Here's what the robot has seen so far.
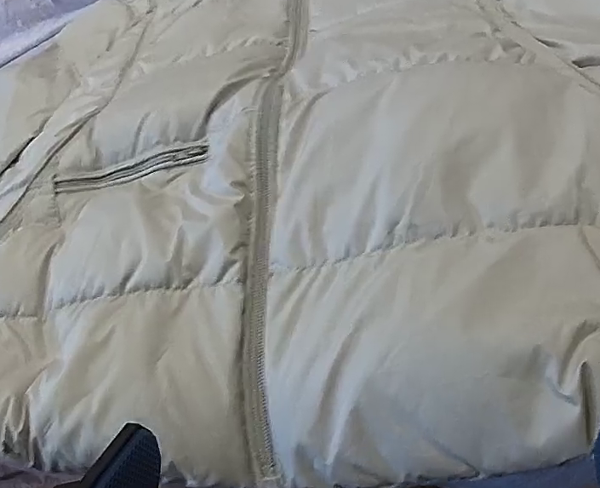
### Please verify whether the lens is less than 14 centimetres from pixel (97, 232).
No

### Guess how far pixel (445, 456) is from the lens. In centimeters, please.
18.5 centimetres

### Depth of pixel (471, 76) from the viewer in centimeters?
24.5 centimetres

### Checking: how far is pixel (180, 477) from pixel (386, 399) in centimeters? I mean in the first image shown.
11.0 centimetres

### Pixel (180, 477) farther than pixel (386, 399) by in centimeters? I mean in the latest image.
3.4 centimetres

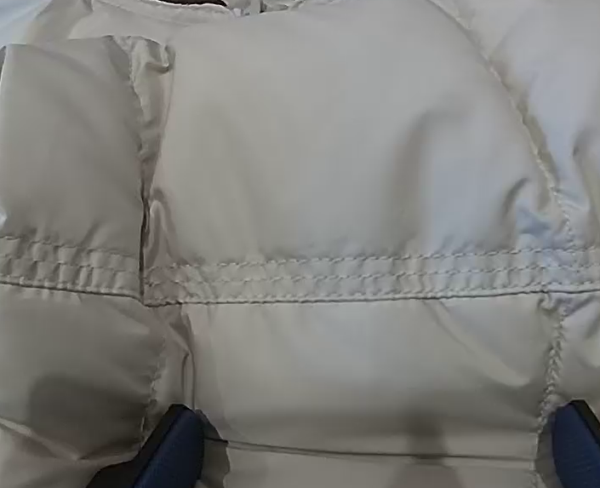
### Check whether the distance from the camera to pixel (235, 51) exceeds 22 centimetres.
No

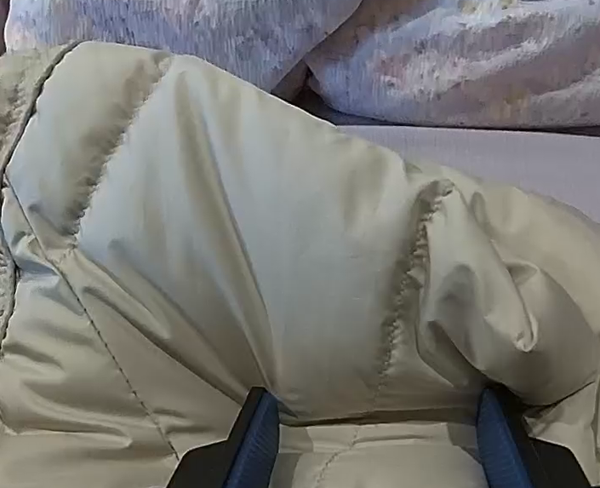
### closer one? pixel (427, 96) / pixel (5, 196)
Pixel (5, 196)

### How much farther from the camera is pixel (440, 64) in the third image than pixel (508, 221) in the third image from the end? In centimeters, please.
6.2 centimetres

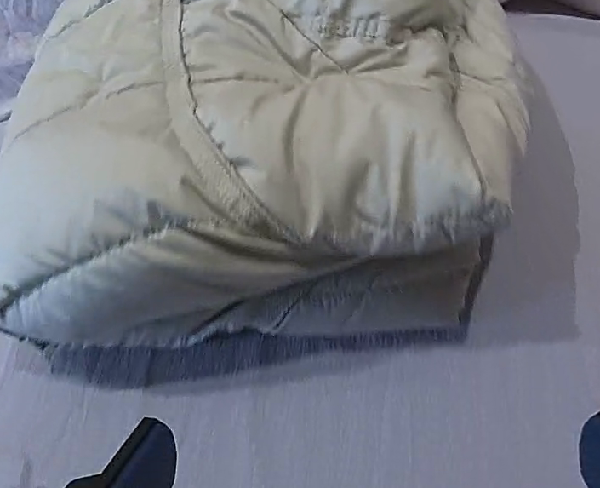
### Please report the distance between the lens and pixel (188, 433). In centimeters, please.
26.2 centimetres

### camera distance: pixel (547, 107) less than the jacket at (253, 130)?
No

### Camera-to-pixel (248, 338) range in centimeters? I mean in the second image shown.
10.5 centimetres

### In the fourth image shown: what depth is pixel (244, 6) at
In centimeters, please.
24.9 centimetres

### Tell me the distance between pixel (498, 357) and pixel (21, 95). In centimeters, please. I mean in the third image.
14.6 centimetres

